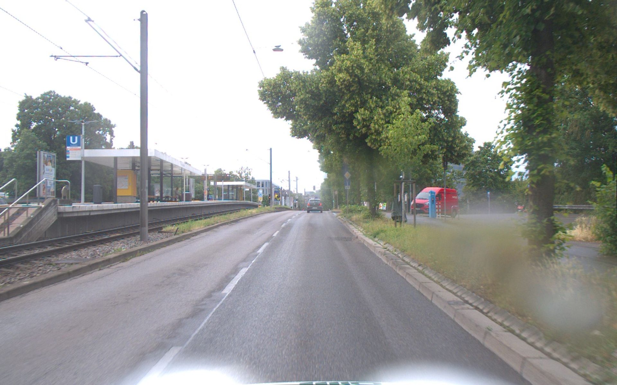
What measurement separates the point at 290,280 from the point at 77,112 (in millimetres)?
72380

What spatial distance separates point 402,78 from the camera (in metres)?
26.9

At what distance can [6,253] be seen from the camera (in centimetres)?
1338

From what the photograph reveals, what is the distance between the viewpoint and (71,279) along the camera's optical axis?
31.5 ft

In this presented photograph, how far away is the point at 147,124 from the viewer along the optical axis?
1757 centimetres

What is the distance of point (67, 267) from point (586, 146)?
133ft

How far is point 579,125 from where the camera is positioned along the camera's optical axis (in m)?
39.6

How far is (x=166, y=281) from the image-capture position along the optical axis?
31.2 ft

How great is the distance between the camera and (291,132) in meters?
33.2

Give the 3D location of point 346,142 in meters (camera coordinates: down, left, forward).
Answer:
(-2.58, -1.91, 29.89)

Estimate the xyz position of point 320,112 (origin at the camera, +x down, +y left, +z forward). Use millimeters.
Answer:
(-4000, -392, 28210)

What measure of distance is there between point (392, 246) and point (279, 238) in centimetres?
560

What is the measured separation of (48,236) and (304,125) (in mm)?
17727

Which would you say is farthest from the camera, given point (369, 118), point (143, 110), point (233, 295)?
point (369, 118)

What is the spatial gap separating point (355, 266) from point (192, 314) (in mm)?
5291

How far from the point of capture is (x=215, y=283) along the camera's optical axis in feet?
30.1

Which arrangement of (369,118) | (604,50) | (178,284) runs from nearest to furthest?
(178,284) → (604,50) → (369,118)

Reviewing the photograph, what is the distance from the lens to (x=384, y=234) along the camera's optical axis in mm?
16537

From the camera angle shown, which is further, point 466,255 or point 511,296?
point 466,255

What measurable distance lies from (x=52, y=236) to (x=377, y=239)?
11.9 meters

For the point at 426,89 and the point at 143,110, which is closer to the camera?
the point at 143,110

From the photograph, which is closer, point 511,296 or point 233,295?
point 511,296

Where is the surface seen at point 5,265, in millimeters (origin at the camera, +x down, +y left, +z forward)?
(1506, 6370, 10716)
